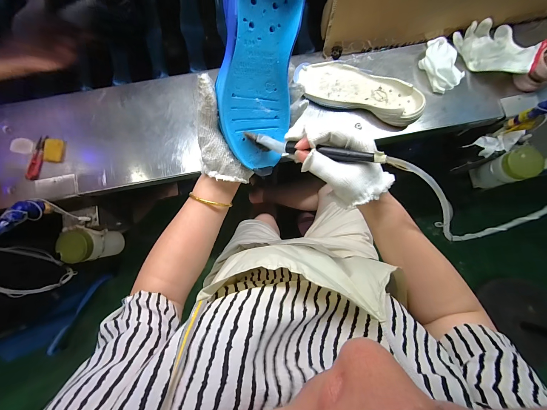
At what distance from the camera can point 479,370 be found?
0.227 m

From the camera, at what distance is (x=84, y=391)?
18.6 centimetres

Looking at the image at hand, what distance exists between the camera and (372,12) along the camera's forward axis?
487 mm

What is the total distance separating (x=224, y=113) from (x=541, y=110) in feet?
2.065

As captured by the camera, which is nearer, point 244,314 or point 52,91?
point 244,314

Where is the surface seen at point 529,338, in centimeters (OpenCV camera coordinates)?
(120.2, 62.7, 117.2)

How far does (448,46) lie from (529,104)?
0.738 feet

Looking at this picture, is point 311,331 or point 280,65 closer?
point 311,331

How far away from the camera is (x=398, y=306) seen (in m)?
0.271

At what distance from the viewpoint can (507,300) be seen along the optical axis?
1213mm

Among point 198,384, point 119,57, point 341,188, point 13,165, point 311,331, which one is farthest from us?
point 119,57

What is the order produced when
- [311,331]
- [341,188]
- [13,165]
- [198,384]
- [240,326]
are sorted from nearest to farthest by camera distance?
[198,384] < [240,326] < [311,331] < [341,188] < [13,165]

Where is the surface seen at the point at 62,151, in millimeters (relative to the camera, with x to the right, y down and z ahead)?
(-471, -119, 557)

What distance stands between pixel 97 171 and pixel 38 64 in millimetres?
243

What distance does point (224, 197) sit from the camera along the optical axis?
1.149 ft

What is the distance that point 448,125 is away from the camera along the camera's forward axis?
57.9 centimetres

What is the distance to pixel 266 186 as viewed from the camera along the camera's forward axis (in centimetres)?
96.7

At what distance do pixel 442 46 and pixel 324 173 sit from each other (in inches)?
21.16

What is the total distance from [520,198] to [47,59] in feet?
5.229

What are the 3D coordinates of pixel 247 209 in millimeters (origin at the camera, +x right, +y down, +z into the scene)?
(-104, 16, 1008)

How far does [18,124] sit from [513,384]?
0.933 meters

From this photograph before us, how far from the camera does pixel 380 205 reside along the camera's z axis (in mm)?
287

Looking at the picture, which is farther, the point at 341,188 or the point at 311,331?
the point at 341,188
